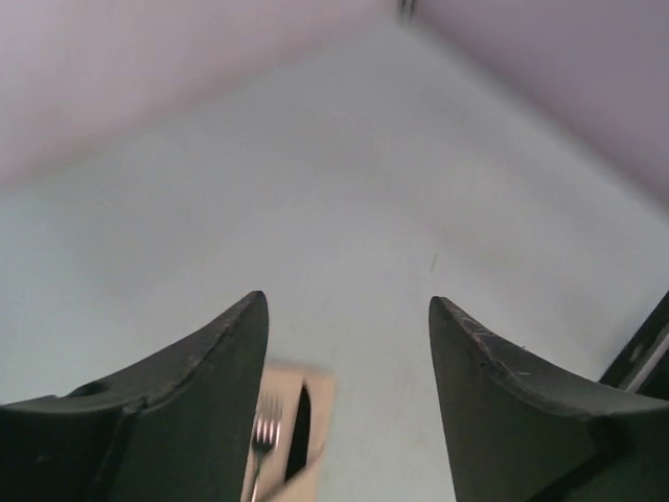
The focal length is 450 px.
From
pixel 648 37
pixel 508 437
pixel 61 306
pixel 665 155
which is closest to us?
pixel 508 437

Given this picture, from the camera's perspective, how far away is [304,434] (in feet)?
1.594

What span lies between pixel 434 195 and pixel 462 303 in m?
0.183

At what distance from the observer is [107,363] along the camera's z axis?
1.723 feet

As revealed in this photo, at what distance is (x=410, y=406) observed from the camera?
528 millimetres

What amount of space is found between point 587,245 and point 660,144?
201 millimetres

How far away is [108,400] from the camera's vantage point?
0.217ft

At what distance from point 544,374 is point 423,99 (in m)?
0.785

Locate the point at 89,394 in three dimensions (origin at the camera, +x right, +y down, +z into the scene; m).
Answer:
(-0.038, 0.023, 0.071)

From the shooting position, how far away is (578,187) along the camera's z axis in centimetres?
72.5

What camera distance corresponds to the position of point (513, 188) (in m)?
0.713

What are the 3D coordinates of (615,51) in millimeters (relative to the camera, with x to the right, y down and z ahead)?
(426, -302, 661)

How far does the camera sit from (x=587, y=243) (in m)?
0.672

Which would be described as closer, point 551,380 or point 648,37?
point 551,380

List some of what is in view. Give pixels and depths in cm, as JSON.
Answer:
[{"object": "case", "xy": [315, 418], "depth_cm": 49.5}]

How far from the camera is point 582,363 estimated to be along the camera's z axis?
580 mm

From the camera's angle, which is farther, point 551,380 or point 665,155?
point 665,155

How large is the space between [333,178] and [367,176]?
5.3 centimetres
